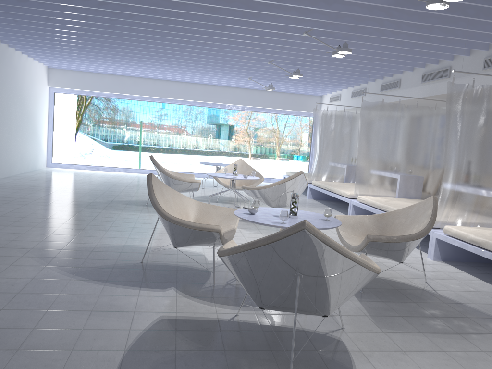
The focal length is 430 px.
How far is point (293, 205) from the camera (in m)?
3.22
